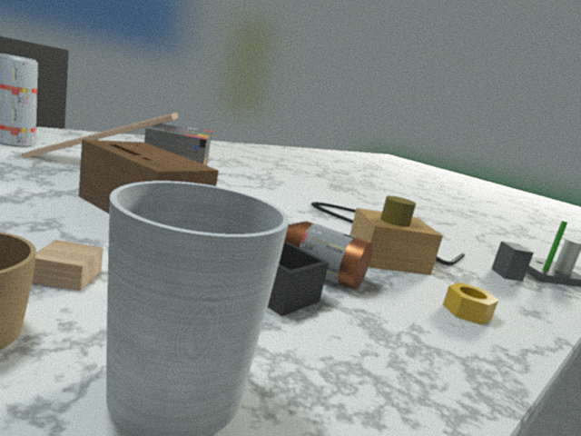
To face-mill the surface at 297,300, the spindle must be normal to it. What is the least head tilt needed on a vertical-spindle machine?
90°.

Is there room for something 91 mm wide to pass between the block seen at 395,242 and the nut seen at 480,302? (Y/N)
N.

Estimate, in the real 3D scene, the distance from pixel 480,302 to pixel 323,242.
147 mm.

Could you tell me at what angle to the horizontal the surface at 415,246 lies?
90°.

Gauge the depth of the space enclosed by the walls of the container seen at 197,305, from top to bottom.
99 mm.

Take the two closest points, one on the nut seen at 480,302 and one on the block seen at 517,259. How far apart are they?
129 mm.

